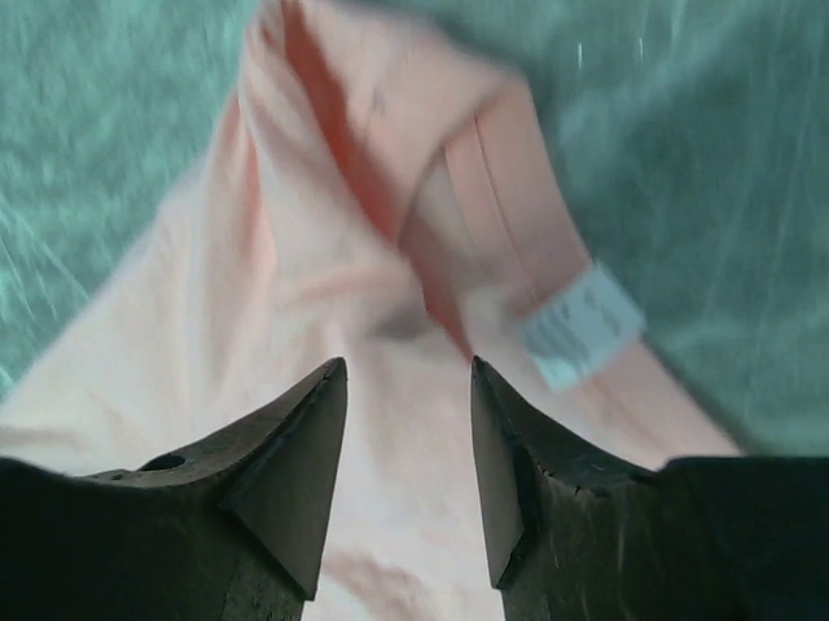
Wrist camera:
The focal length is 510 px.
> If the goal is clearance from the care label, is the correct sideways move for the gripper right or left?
left
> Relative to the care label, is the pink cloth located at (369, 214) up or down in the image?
up
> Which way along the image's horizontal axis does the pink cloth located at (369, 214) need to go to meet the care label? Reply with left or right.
right
